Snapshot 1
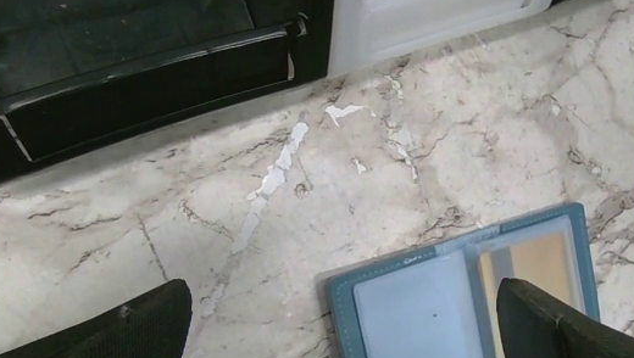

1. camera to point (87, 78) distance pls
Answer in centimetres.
16.3 cm
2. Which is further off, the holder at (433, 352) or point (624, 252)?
point (624, 252)
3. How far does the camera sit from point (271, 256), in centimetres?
22.6 cm
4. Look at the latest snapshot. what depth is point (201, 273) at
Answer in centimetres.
21.5 cm
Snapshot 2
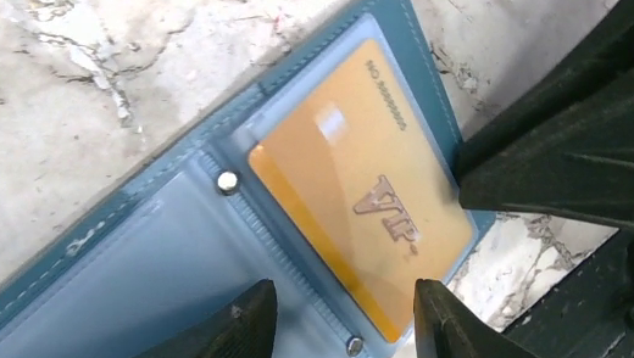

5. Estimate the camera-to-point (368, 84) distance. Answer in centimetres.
16.1 cm
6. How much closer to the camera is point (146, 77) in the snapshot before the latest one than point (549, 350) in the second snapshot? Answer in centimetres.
8.0 cm
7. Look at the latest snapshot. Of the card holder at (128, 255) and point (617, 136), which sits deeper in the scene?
point (617, 136)
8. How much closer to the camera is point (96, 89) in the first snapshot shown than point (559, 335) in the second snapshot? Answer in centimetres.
9.1 cm
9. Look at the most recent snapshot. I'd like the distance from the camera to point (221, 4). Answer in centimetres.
14.0 cm
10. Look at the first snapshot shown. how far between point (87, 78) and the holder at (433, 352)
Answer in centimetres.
18.1 cm
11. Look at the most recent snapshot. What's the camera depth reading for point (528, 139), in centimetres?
16.3 cm
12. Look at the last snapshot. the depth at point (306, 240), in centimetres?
15.6 cm
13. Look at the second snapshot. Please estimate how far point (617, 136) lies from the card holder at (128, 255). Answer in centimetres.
14.4 cm
